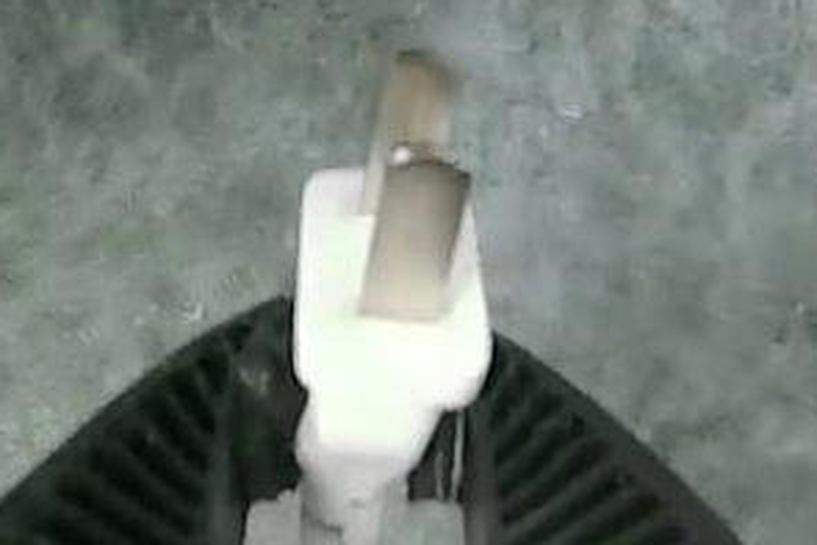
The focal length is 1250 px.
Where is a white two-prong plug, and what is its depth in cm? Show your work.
Position in the image: (389, 289)
Endpoints: (293, 328), (487, 323)
Size in the image = √((487 - 293)² + (328 - 323)²) = 194 px
Real size ≈ 1.8 cm
Depth = focal length × real size / size in the image = 1250 × 1.8 / 194 = 11.6 cm
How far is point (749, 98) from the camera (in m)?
0.239
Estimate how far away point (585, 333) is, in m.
0.233
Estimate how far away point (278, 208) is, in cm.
22.3
